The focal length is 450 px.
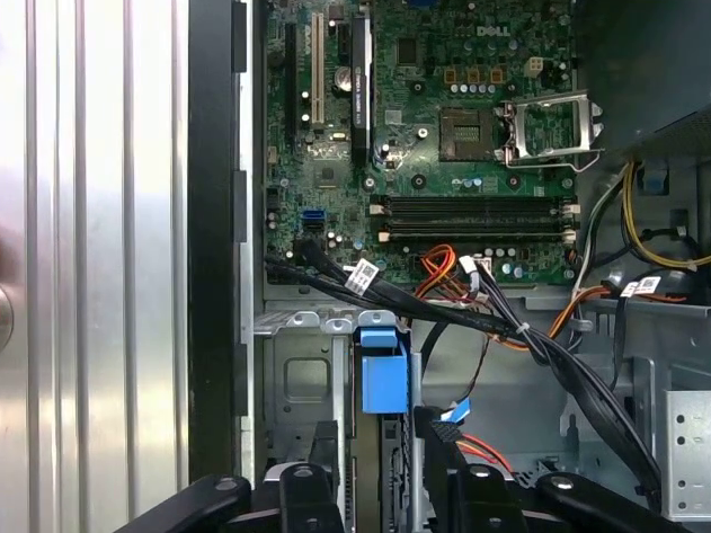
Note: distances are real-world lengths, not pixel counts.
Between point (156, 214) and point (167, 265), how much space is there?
0.04 meters

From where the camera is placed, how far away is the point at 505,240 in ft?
1.14

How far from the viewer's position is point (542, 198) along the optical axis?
0.35 metres

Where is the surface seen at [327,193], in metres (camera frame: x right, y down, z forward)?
(-0.022, -0.057, 0.351)

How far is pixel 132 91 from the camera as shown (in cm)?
36.9

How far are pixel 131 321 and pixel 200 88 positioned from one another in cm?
24.2

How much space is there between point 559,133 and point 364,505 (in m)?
0.31

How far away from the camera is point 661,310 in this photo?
25.0cm

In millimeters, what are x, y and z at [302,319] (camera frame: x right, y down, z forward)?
(-24, 24, 207)

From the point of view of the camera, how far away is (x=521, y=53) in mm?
357

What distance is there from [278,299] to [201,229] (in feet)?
0.56

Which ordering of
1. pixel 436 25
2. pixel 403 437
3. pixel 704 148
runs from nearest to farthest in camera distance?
pixel 403 437, pixel 704 148, pixel 436 25

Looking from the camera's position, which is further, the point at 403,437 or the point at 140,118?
the point at 140,118

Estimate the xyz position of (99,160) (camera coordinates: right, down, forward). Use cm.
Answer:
(-21.1, -8.8, 36.7)

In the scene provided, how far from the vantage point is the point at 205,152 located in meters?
0.19

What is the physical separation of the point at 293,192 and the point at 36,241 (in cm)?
21.8

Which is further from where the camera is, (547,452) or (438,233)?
(547,452)

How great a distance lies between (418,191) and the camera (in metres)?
0.35

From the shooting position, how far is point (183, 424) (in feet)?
1.20

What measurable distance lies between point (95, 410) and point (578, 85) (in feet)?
1.56

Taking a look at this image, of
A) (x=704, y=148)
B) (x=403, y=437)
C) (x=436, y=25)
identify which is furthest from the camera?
(x=436, y=25)

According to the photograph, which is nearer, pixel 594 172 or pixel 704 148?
pixel 704 148

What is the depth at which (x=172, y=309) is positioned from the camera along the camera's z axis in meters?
0.37
